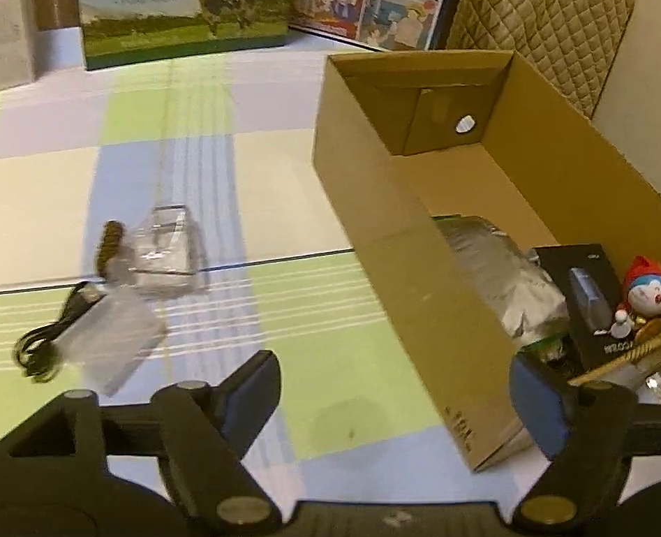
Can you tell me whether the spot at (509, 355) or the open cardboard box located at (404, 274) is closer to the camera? The spot at (509, 355) is closer.
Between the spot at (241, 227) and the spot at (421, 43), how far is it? They're about 0.38 m apart.
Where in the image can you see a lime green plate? I don't see the lime green plate anywhere in the frame.
